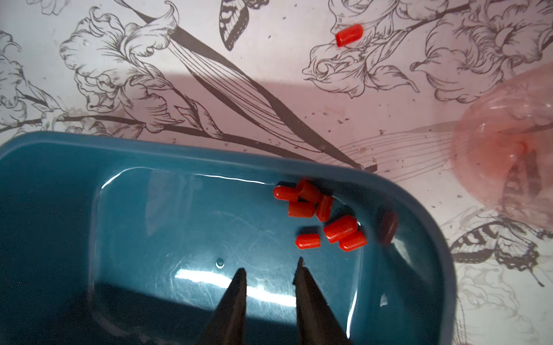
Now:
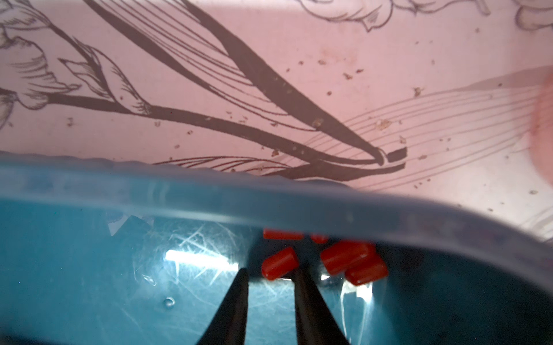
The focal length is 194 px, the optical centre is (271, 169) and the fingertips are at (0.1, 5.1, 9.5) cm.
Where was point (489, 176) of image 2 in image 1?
[430, 184]
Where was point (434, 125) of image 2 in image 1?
[392, 152]
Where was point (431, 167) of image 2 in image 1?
[393, 177]
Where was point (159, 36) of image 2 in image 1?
[233, 96]
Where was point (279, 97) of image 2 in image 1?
[299, 132]
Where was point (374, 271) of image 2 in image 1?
[357, 241]
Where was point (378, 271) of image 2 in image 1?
[359, 241]
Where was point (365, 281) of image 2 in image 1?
[353, 247]
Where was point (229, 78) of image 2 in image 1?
[271, 120]
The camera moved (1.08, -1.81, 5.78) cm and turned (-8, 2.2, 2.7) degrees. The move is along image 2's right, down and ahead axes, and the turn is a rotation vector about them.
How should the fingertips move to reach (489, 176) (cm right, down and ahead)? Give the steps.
In image 1: (430, 184)
Lens distortion: small
Without the rotation = (430, 184) rotated by (8, -2.2, -2.7) degrees = (418, 150)
Shift in x = 418 − 489 = -71 px
Pixels from centre = 418 − 271 = 147 px
Depth = (focal length × move right − pixels from centre × move ahead) ÷ shift = (194 × 1.08 − 147 × 5.78) ÷ (-71) = (209.52 − 849.66) ÷ (-71) = -640.14 ÷ (-71) = 9.0 cm
Right of the camera = (x − centre x) × depth ÷ focal length = (489 − 271) × 9.0 ÷ 194 = 10.1 cm
Down from the camera = (y − centre y) × depth ÷ focal length = (176 − 169) × 9.0 ÷ 194 = 0.3 cm
From the fingertips = (right, down, depth) − fingertips = (10.1, 0.3, 9.0) − (0.1, 5.1, 9.5) = (10.0, -4.8, -0.5) cm
If I closed now, would that point be between the fingertips? no
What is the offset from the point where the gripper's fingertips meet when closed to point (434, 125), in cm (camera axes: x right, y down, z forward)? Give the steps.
In image 1: (392, 152)
Lens distortion: small
Without the rotation = (392, 152) rotated by (8, -2.2, -2.7) degrees = (383, 119)
Shift in x = 383 − 434 = -51 px
Pixels from centre = 383 − 271 = 112 px
Depth = (focal length × move right − pixels from centre × move ahead) ÷ shift = (194 × 1.08 − 112 × 5.78) ÷ (-51) = (209.52 − 647.36) ÷ (-51) = -437.84 ÷ (-51) = 8.6 cm
Right of the camera = (x − centre x) × depth ÷ focal length = (434 − 271) × 8.6 ÷ 194 = 7.2 cm
Down from the camera = (y − centre y) × depth ÷ focal length = (125 − 169) × 8.6 ÷ 194 = -2.0 cm
From the fingertips = (right, down, depth) − fingertips = (7.2, -2.0, 8.6) − (0.1, 5.1, 9.5) = (7.1, -7.1, -0.9) cm
If I closed now, would that point be between the fingertips? no
